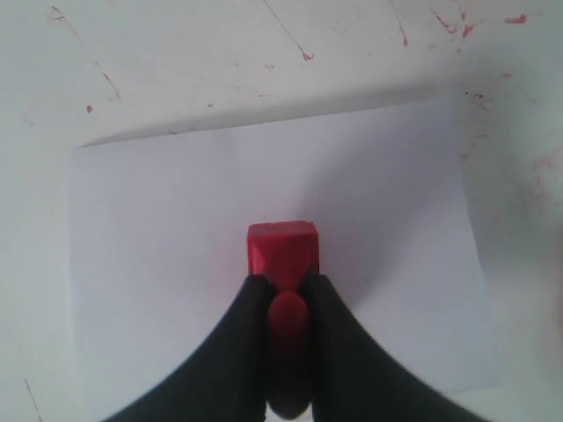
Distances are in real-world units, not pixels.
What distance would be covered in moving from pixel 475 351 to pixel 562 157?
0.087 metres

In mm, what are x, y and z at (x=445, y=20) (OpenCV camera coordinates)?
(66, -68, 174)

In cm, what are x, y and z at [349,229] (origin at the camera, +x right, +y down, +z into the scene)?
(2.8, 1.5, 17.3)

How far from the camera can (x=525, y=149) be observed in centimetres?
17.9

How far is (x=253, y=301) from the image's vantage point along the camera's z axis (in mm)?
98

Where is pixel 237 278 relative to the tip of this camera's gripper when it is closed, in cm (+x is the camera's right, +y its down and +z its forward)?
(-1.9, 0.2, 5.1)

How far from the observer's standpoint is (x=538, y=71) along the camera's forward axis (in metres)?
0.178

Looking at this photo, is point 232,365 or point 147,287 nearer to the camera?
point 232,365

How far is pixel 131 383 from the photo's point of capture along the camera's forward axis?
168 millimetres

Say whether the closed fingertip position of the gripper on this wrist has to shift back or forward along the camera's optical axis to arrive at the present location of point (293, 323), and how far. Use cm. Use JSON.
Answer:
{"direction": "back", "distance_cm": 1.8}

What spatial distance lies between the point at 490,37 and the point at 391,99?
0.047 m

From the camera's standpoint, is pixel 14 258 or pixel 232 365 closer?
pixel 232 365

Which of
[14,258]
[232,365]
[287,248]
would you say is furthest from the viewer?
[14,258]

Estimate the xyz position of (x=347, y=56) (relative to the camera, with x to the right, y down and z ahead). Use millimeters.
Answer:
(26, -53, 171)

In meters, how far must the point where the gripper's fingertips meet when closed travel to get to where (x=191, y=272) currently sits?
0.061

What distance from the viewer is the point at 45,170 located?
0.164 m

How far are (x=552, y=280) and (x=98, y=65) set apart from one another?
200mm

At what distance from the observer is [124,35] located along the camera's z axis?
0.165 metres

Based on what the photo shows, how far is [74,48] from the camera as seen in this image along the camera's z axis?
0.163 meters

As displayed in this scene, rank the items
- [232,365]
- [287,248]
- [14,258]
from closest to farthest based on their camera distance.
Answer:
[232,365] < [287,248] < [14,258]

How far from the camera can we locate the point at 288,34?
0.169 metres

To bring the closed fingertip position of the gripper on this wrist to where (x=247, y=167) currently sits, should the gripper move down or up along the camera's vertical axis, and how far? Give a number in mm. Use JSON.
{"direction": "up", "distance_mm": 41}

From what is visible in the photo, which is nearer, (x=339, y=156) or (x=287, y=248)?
(x=287, y=248)

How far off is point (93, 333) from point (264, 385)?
0.308 ft

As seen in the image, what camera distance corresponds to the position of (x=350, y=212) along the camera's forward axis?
0.173 meters

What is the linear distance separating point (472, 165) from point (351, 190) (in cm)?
5.1

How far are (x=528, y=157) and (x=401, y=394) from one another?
148 mm
